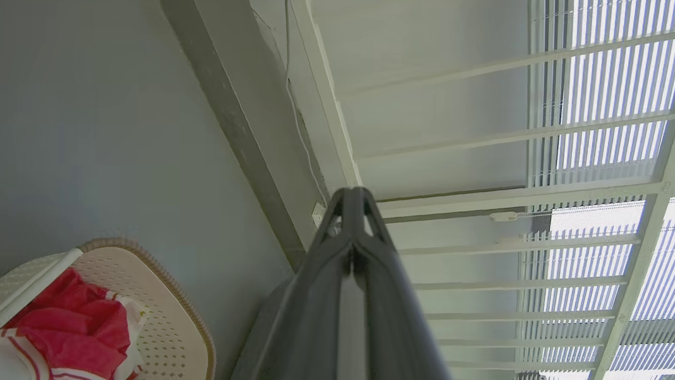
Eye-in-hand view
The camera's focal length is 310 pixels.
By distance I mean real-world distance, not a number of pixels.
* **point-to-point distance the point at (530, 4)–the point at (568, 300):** 100 cm
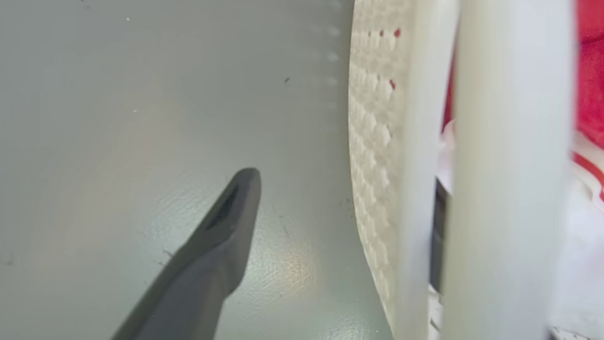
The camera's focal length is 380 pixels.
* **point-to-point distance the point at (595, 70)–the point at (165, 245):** 19 cm
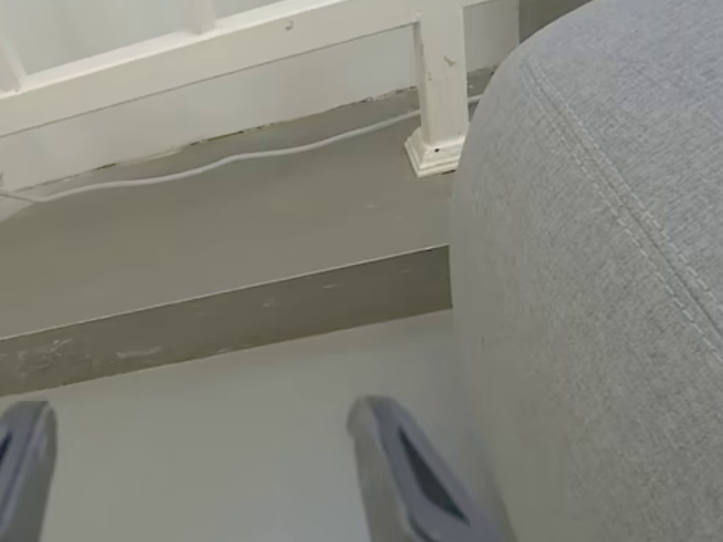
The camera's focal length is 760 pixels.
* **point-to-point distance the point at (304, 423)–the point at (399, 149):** 33 cm
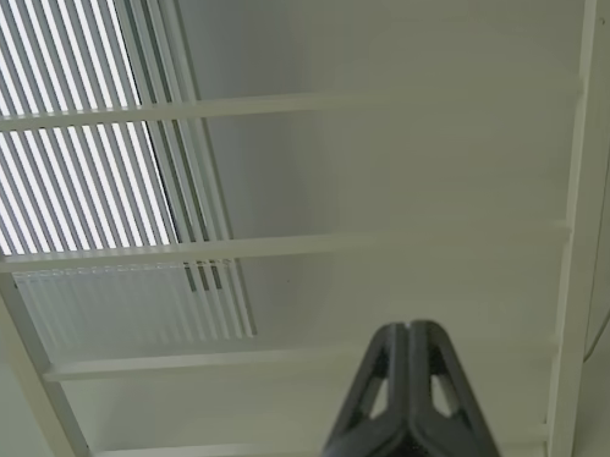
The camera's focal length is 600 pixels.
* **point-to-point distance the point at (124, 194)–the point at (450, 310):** 59 cm
